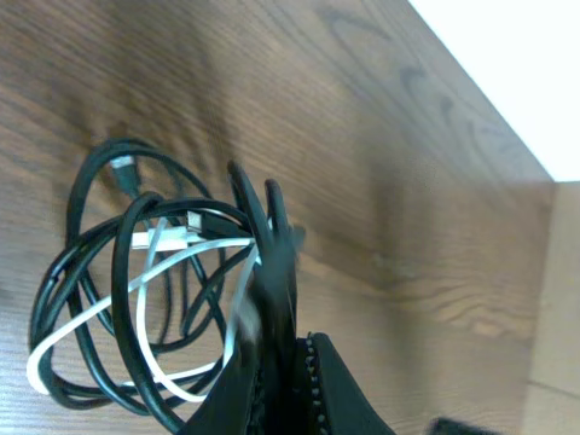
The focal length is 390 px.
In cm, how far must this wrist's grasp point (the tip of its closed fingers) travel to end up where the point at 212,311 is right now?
20.2

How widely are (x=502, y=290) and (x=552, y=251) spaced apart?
0.221 meters

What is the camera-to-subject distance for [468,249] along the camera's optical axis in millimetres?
575

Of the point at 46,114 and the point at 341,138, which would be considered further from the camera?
the point at 341,138

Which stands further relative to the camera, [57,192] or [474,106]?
[474,106]

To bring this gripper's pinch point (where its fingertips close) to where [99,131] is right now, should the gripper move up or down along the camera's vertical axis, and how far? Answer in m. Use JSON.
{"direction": "up", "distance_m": 0.089}

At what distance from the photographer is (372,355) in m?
0.437

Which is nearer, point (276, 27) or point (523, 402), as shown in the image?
point (276, 27)

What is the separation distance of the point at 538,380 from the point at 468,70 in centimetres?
58.6

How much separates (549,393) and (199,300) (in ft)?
2.451

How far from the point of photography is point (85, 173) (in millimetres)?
237

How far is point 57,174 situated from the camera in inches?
9.18

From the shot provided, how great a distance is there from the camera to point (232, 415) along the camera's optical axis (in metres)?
0.060

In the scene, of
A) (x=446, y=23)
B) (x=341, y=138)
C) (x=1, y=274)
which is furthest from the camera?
(x=446, y=23)

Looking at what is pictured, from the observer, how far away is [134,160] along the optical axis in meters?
0.262

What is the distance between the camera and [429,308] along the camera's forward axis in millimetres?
510

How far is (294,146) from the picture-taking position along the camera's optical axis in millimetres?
354

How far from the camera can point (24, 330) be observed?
0.225 meters

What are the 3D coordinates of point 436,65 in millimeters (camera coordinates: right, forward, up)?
(189, 505, 195)

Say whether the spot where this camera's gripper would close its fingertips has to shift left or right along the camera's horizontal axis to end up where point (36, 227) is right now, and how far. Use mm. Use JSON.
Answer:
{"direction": "left", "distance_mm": 147}

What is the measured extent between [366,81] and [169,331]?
31.1 cm

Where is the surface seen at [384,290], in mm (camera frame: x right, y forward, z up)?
(108, 447, -83)

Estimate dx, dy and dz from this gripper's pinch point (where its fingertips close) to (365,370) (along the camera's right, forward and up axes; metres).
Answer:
(0.084, 0.335, -0.134)

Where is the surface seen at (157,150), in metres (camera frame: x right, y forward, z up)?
(-0.091, 0.271, 0.046)

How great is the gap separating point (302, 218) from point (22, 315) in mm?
224

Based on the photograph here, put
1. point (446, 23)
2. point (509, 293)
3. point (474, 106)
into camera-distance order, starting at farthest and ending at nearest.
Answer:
point (509, 293) > point (474, 106) > point (446, 23)

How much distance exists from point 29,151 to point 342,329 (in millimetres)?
311
